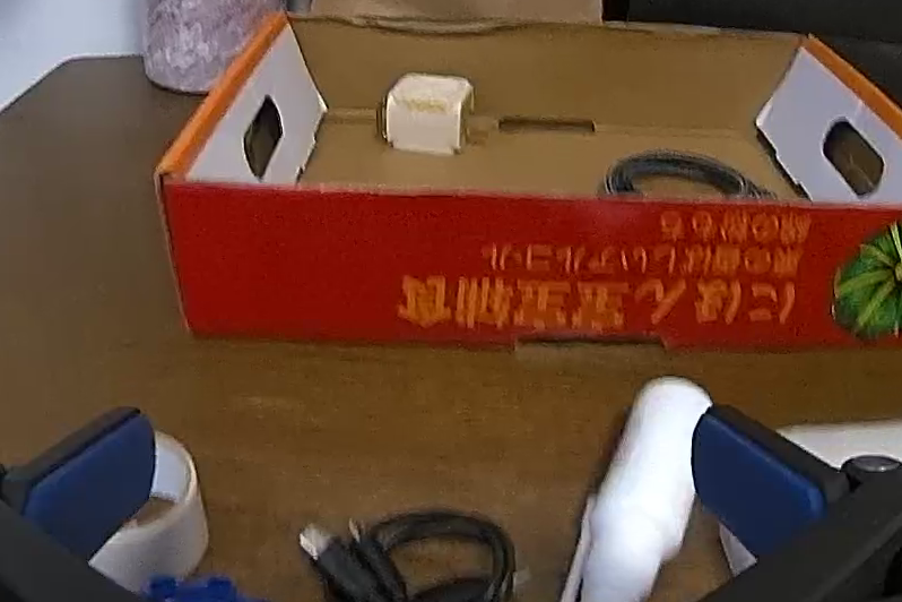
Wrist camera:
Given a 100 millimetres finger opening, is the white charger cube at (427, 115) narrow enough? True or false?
true

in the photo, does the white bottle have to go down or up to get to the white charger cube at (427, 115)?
up

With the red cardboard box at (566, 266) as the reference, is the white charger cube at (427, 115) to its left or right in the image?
left

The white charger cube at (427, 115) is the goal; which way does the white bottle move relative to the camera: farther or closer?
farther

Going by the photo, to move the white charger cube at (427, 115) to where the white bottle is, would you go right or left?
right

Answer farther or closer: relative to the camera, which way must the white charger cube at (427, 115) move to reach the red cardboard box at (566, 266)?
closer

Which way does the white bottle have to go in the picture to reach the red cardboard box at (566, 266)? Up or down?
up

